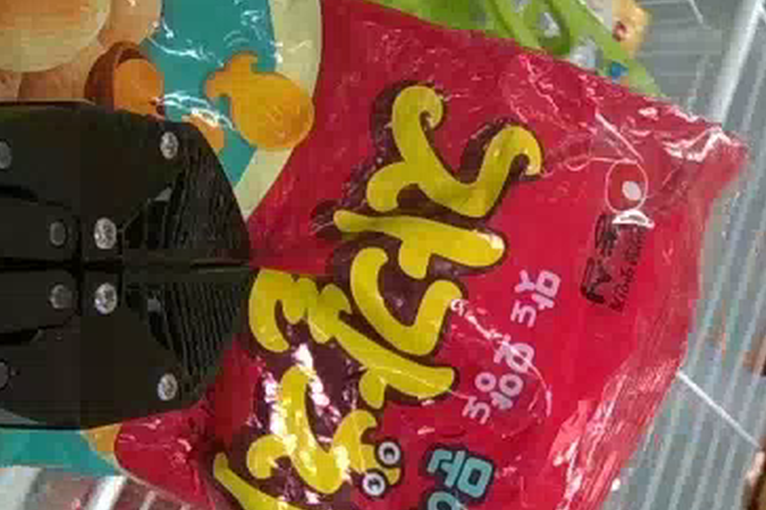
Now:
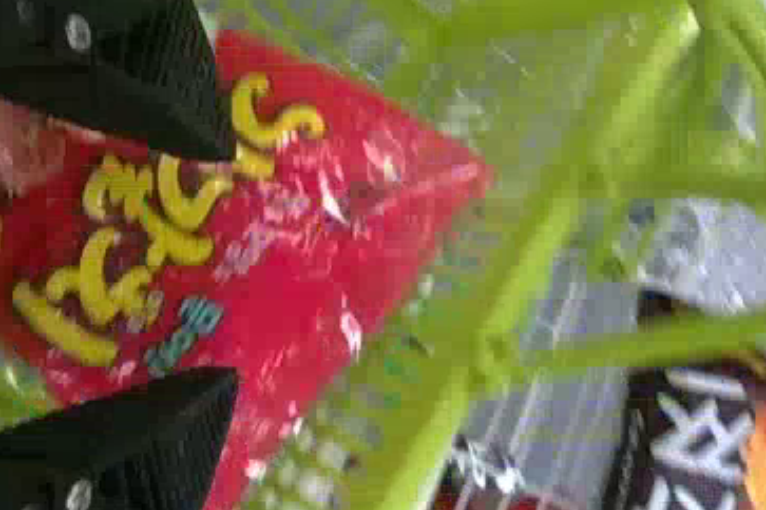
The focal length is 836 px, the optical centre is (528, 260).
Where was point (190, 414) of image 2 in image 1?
on the gripper
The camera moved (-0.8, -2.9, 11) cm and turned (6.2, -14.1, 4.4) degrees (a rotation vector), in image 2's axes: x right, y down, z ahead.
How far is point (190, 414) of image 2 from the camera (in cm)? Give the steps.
Match in image 1: it moves with the camera, so can't triangulate
Depth by eye ≈ 15.1 cm
